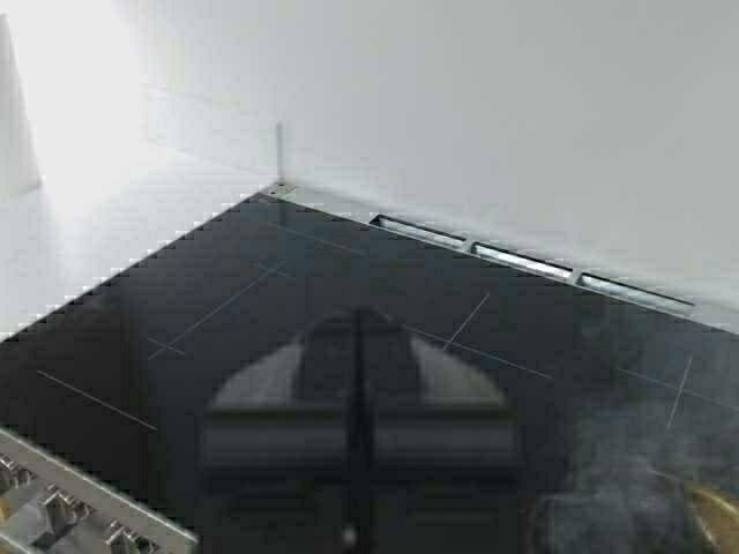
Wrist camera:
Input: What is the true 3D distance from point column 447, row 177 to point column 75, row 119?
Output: Approximately 702mm.
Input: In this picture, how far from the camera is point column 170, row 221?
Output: It's about 1056mm away.
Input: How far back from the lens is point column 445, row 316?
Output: Point column 445, row 316 sits about 870mm away.
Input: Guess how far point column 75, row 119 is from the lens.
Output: It's roughly 1328mm from the lens.
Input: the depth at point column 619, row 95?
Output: Roughly 847mm.
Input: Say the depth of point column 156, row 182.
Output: That's 1159mm.
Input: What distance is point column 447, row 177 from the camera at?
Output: 1009mm from the camera.
